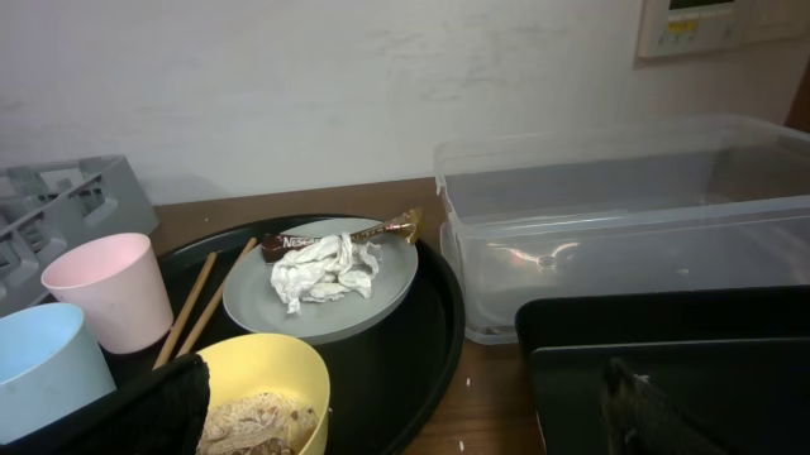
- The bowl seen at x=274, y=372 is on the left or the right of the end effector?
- Hmm, left.
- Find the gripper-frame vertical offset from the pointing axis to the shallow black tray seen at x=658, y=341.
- Move 13.3 centimetres down.
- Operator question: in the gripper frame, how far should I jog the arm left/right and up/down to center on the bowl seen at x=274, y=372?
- It's 9.0 centimetres left and 14.0 centimetres down.
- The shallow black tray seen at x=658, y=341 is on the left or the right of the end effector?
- Hmm, right.
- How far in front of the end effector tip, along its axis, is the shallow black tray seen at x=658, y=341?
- Roughly 17.0 centimetres ahead of the tips.
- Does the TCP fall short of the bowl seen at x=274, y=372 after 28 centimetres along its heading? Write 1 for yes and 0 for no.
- 0
